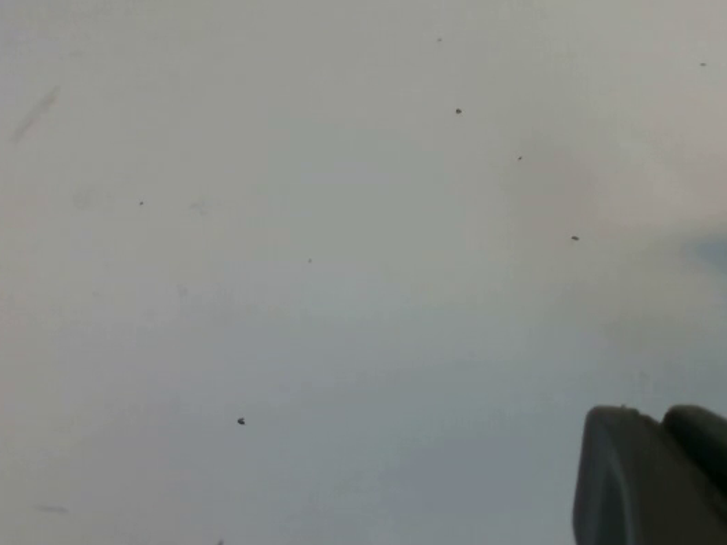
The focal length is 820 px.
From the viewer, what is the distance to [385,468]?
228 mm

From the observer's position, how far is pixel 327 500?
22.3cm

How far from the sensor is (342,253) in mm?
289

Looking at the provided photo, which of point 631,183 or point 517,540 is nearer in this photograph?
point 517,540

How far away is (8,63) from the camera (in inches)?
15.84

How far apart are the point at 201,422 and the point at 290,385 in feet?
0.095

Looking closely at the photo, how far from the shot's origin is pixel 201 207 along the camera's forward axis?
1.018 feet

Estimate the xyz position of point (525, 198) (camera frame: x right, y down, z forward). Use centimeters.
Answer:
(5.9, -2.7, 30.1)

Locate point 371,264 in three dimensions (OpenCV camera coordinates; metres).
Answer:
(0.003, -0.003, 0.284)

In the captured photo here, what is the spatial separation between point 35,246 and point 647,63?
0.257 m

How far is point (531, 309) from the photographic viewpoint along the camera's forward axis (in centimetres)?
26.3

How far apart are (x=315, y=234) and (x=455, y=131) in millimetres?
78

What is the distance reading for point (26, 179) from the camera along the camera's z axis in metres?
0.329

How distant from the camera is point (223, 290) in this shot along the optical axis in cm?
28.1

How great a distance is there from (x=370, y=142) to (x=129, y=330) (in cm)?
12.3

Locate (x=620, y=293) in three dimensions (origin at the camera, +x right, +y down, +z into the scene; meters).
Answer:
(0.081, 0.007, 0.264)

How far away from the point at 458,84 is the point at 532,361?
151mm

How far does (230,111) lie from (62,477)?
0.176m

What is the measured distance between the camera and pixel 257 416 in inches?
9.64

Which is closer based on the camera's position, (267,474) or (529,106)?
(267,474)

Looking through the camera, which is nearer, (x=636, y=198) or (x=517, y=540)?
(x=517, y=540)
